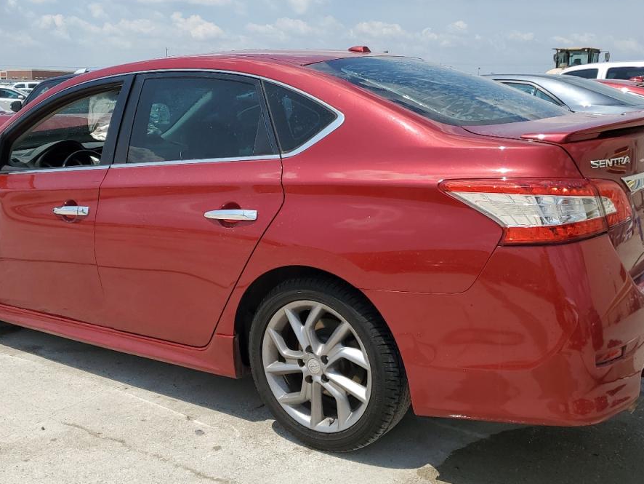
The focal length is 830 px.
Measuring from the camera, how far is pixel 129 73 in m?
4.02

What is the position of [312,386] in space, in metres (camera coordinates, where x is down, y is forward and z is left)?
(0.58, 3.33, 0.04)

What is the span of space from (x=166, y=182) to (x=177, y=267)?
384 millimetres

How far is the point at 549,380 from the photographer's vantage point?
2.76 m

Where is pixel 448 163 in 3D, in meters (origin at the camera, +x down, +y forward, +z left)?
(-0.27, 2.89, -0.44)

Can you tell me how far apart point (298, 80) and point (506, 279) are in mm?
1254

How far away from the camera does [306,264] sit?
124 inches

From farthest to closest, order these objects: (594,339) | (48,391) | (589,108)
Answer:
(589,108), (48,391), (594,339)

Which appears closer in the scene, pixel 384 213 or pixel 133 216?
pixel 384 213

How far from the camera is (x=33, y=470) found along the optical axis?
325 centimetres

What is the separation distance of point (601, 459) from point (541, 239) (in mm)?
1122

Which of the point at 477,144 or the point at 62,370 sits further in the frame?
the point at 62,370

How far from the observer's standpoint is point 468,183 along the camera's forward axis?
2819 mm

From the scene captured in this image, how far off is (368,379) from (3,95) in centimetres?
2308

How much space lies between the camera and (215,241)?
3453 mm

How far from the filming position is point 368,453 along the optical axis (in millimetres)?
3390

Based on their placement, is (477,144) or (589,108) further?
(589,108)

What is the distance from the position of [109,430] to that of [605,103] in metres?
5.68

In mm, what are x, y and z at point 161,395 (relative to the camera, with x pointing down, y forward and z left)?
(758, 4059, 796)

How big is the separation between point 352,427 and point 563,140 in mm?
1340

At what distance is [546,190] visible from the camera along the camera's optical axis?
8.96ft

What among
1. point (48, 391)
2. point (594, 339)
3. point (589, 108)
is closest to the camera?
point (594, 339)

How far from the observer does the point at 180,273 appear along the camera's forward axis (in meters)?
3.60
